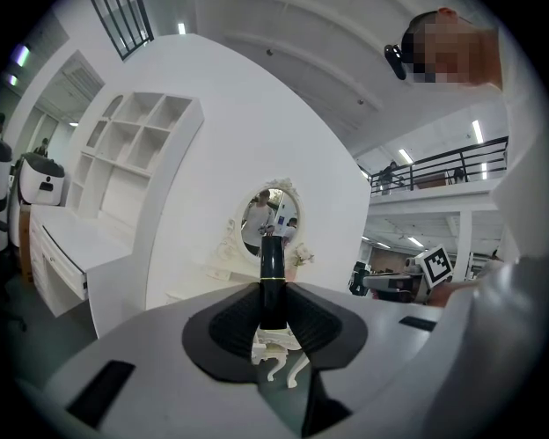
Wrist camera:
- What's the z-distance of the point at [226, 253] from the camera?
Options: 53.8 centimetres | 92.7 centimetres
- 92.7 centimetres
- From the camera, how far is the point at [280, 131]?
Options: 238.1 centimetres | 109.1 centimetres
- 109.1 centimetres
- Tell me the distance from the viewpoint to the point at [288, 129].
Options: 210.3 centimetres | 111.5 centimetres
- 111.5 centimetres
- distance camera the point at [296, 130]
Options: 114.1 centimetres | 1181.0 centimetres | 248.7 centimetres | 542.0 centimetres
- 114.1 centimetres
